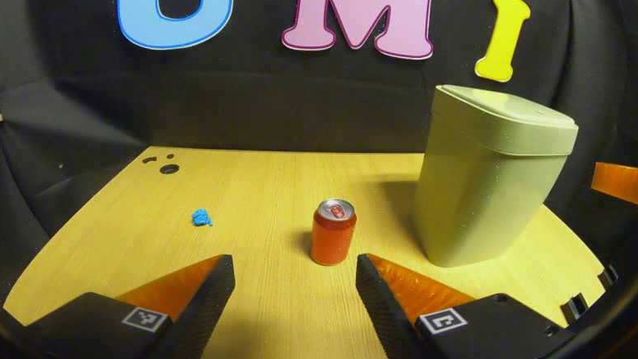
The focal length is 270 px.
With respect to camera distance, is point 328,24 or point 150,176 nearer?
point 328,24

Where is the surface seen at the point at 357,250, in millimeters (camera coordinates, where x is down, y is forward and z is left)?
(139, 432, -66)

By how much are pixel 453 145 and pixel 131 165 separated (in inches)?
29.78

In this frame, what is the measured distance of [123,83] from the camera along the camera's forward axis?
0.494m

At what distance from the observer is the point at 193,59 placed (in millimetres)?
489

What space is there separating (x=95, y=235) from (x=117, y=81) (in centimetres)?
44.6

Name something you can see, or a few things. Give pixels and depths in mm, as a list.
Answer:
- pale green bin [487,185]: 276 mm
- small blue crumpled paper [201,217]: 448 mm
- orange pop can [333,232]: 358 mm
- wooden table [274,340]: 273 mm

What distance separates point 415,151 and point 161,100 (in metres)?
0.731

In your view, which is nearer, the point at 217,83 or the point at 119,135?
the point at 217,83

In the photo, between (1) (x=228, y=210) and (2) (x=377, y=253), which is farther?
(1) (x=228, y=210)

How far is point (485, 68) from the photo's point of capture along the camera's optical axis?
54.1 cm

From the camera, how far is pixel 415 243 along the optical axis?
44.7 centimetres

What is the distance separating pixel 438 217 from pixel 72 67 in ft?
3.108

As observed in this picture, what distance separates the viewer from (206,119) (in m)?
0.618

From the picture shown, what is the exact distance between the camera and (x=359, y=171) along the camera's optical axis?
0.666 metres

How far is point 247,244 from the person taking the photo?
0.428m

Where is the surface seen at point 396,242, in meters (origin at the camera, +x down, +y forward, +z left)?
(0.132, 0.452, -0.141)

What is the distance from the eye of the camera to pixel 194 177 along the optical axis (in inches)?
23.09
